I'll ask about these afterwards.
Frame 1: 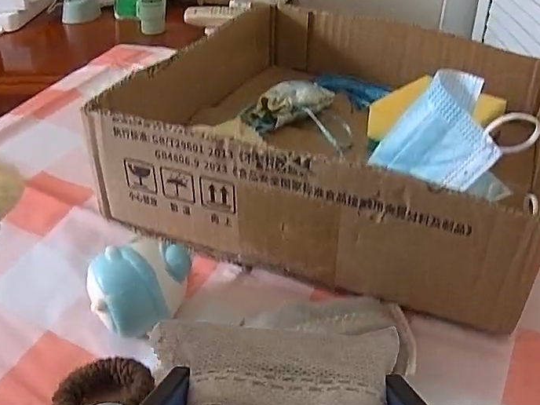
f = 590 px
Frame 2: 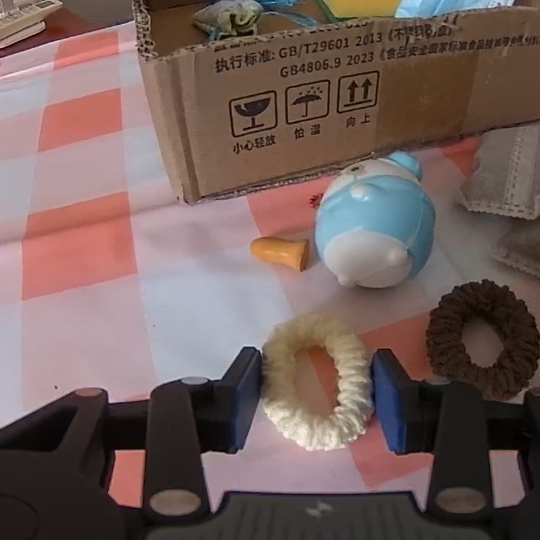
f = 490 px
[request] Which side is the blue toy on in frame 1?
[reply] left
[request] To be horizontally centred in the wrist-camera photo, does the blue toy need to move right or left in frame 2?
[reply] left
